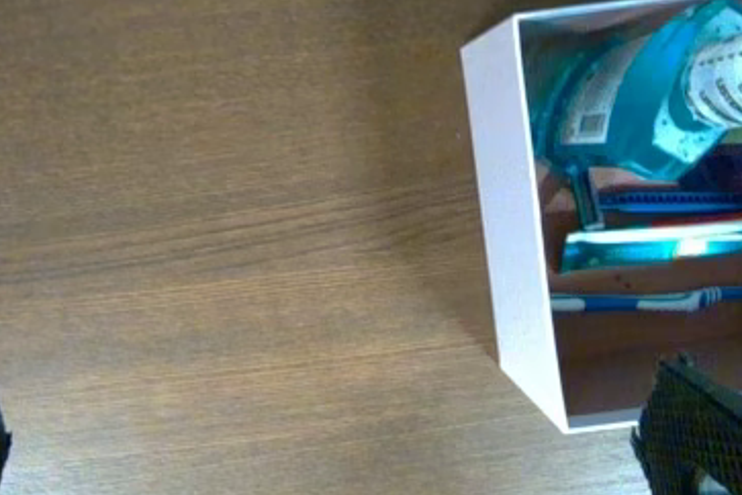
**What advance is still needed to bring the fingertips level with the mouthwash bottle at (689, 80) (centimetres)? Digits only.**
16.9

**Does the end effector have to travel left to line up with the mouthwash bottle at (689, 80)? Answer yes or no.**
No

